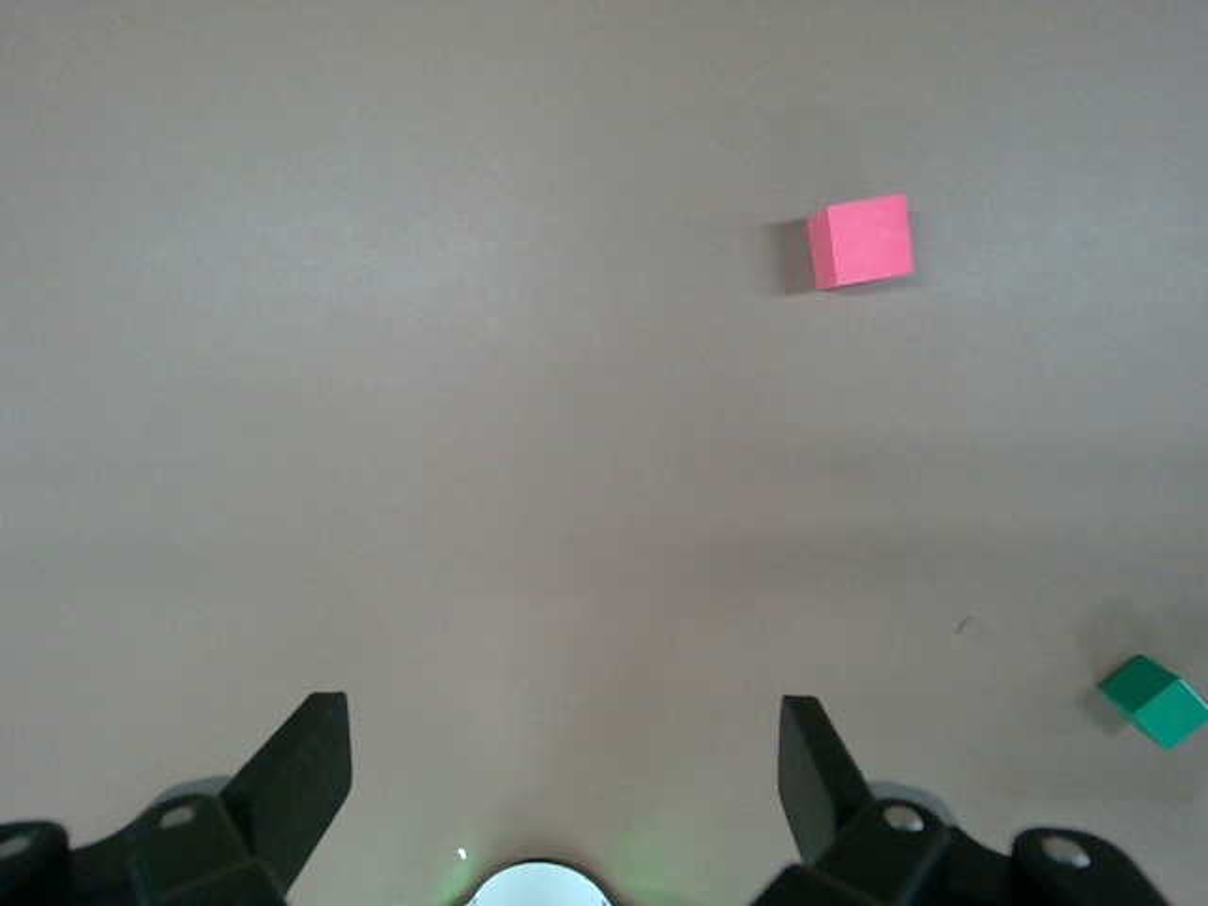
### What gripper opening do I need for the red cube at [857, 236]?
Just about 70mm.

